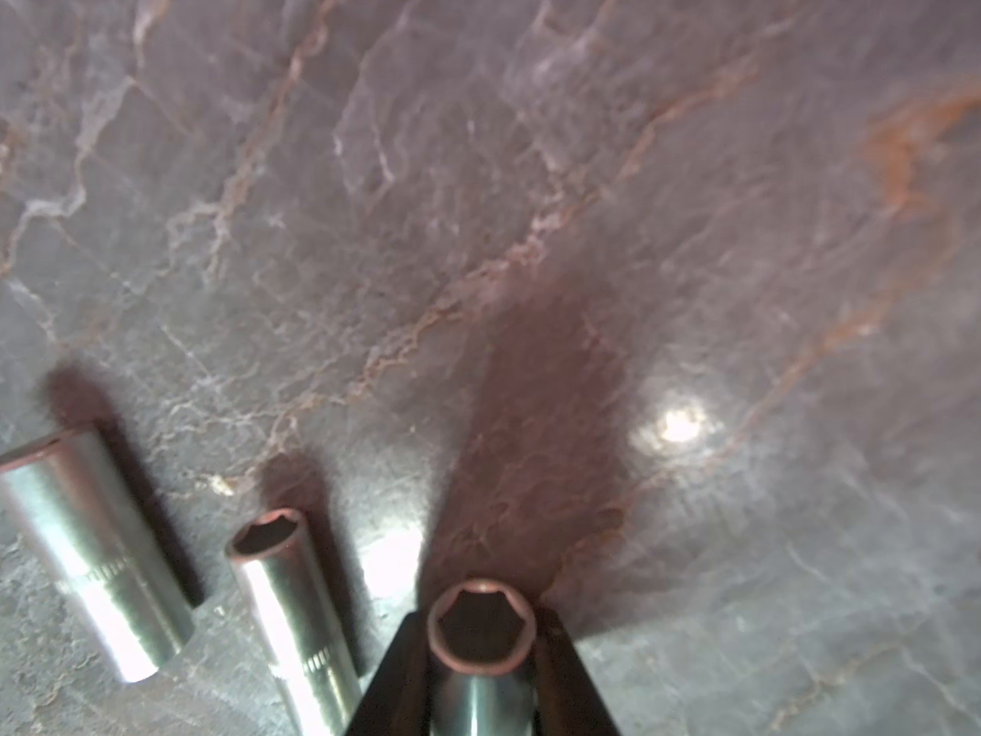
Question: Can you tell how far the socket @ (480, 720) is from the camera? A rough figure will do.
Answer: Around 3 inches.

